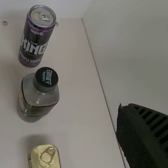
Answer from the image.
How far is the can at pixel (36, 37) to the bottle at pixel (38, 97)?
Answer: approximately 13.4 cm
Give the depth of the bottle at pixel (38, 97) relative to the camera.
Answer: approximately 37.3 cm
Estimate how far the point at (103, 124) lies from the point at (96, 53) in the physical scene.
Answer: approximately 19.2 cm
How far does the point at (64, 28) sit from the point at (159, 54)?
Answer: approximately 30.1 cm
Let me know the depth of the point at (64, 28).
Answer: approximately 63.3 cm
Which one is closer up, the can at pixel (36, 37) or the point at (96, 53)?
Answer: the can at pixel (36, 37)
